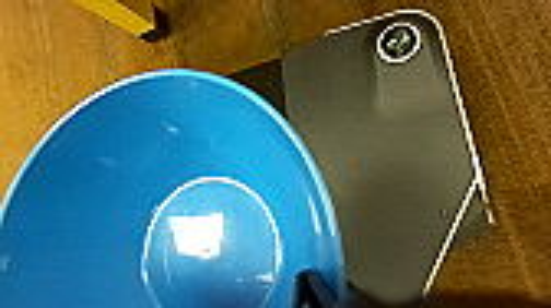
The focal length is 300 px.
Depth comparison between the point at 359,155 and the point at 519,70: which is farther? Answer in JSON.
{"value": "point at 519,70"}
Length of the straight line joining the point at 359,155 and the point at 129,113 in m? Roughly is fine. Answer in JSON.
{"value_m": 0.33}
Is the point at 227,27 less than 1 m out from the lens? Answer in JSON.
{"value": true}
